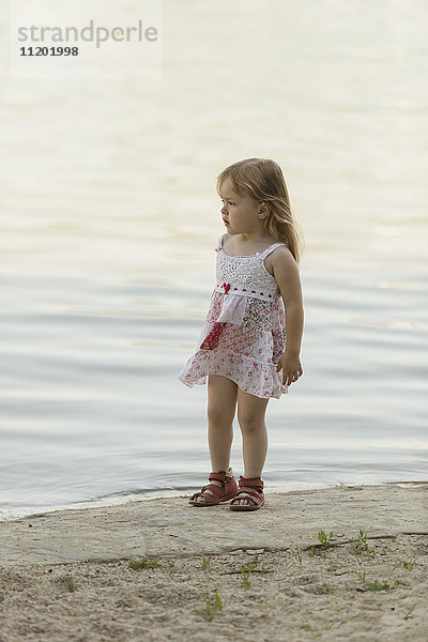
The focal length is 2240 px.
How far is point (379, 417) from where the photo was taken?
46.2ft

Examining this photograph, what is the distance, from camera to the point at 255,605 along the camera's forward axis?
7.17m

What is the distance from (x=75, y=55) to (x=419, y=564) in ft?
167

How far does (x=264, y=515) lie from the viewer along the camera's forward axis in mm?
9320

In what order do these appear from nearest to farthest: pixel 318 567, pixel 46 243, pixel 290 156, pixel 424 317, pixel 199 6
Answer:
pixel 318 567
pixel 424 317
pixel 46 243
pixel 290 156
pixel 199 6

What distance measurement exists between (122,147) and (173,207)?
34.3 ft

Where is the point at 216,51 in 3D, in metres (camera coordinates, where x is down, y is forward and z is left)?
(-7.49, 62.37, -0.07)

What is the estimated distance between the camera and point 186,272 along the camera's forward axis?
71.6ft

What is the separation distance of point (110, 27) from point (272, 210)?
4851 cm

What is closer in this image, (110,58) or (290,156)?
(290,156)

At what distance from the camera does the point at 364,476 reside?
12.0 metres

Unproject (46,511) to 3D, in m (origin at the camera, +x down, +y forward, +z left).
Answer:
(0.88, 10.29, 0.77)

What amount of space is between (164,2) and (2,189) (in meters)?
34.2

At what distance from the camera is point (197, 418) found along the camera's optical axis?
1391 centimetres

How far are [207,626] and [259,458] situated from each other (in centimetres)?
295

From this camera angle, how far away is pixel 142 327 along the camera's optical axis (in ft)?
58.1

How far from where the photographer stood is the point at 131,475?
11859 millimetres

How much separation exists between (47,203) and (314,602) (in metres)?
22.1

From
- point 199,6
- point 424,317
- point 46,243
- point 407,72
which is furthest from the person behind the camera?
point 199,6

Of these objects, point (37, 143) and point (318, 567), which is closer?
point (318, 567)

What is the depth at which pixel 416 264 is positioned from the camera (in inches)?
934

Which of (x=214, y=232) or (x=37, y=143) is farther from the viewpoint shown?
(x=37, y=143)

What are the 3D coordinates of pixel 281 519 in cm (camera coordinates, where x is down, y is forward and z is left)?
(81, 914, -28)
